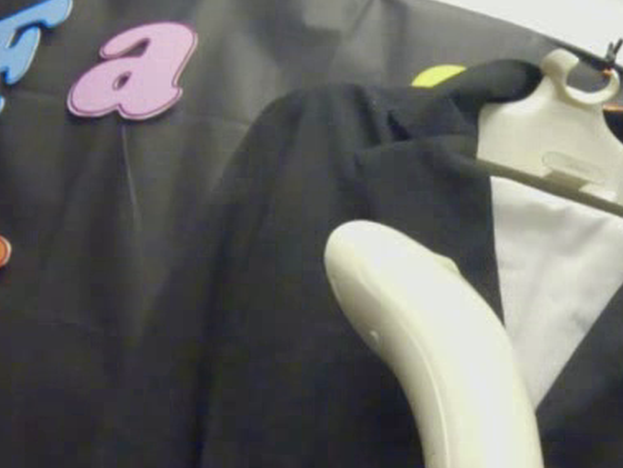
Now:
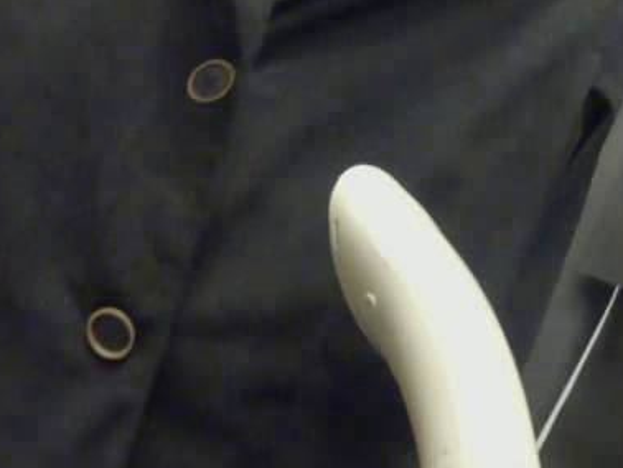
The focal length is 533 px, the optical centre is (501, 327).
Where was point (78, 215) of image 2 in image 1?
out of view
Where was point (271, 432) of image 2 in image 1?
out of view
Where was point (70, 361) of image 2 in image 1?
out of view
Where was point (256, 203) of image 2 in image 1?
out of view
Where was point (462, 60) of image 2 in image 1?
out of view
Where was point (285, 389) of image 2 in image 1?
out of view
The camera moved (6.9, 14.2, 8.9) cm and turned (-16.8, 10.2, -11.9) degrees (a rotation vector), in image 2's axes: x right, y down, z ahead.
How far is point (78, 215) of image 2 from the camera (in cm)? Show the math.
In image 1: out of view, so can't triangulate
Estimated depth ≈ 16.6 cm
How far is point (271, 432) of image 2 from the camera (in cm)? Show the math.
In image 1: out of view, so can't triangulate
Estimated depth ≈ 23.5 cm
